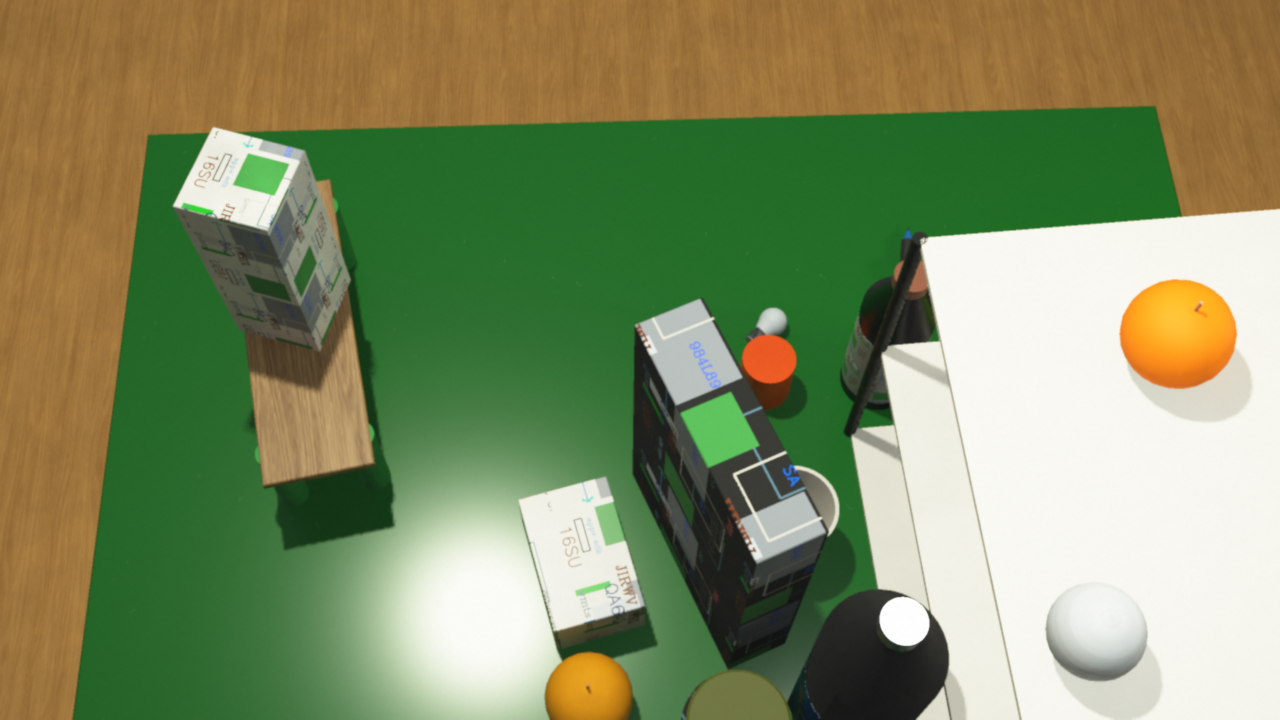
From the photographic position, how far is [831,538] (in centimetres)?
123.6

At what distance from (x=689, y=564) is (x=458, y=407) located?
0.27 meters

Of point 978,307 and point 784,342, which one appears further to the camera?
point 784,342

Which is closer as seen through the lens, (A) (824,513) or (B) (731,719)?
(B) (731,719)

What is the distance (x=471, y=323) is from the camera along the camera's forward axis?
1323 millimetres

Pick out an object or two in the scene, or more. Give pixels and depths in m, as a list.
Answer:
- box (720, 484): 0.949 m
- bulb (769, 324): 1.300 m

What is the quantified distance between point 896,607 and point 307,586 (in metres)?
0.55

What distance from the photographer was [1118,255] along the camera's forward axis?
970mm

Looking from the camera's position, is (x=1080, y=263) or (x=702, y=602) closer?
(x=1080, y=263)

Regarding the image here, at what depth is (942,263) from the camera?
966 mm

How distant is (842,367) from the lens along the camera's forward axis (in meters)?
1.29

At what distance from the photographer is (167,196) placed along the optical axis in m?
1.38

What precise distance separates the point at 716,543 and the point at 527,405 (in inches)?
12.54

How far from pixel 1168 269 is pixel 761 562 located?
0.34 m

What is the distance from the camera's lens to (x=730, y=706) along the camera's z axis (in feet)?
3.38

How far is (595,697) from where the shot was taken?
43.72 inches

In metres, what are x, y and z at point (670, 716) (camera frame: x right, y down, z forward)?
(0.025, 0.291, 1.168)

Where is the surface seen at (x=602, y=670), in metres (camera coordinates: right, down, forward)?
(-0.029, 0.244, 1.123)
